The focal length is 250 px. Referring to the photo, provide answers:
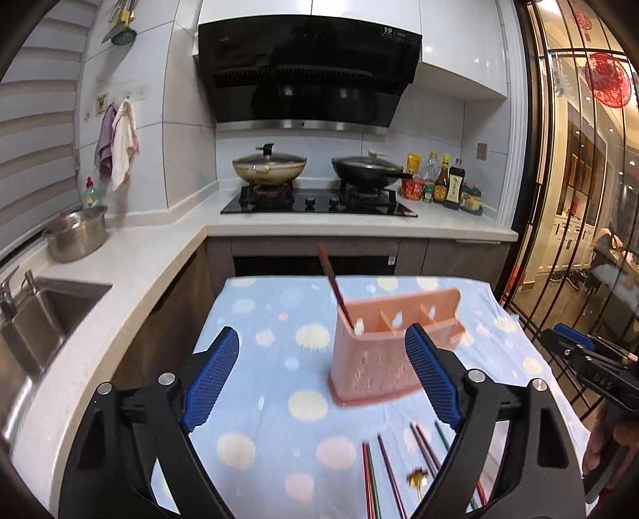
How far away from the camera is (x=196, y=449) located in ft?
0.68

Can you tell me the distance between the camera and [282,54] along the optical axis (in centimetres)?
69.1

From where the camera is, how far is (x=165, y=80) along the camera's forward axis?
51.2cm

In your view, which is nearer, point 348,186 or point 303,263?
point 303,263

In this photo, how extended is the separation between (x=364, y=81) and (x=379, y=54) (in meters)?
0.16

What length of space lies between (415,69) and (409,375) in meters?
1.07

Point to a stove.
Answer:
(319,199)

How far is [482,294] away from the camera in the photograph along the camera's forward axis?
553mm

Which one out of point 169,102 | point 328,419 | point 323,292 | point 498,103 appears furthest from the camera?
point 498,103

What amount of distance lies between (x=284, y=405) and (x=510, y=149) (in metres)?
1.32

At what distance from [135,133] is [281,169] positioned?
1.874 feet

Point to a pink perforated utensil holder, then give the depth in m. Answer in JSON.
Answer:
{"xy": [378, 359], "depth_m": 0.253}

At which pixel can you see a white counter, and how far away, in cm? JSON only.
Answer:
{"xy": [119, 272], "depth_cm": 44.3}

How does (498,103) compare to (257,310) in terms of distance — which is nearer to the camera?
(257,310)

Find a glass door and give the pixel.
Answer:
(578, 199)

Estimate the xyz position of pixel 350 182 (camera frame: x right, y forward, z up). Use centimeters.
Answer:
(12.9, 99.7, 32.5)

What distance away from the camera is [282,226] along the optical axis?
2.517ft

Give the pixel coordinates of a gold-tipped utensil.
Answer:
(417, 479)

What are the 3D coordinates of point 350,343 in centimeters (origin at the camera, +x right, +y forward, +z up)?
(3.1, 24.1, -8.6)

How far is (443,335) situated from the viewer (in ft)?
0.85

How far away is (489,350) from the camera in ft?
1.23

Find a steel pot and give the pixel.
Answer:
[78,236]

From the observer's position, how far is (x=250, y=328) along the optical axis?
42.2 centimetres
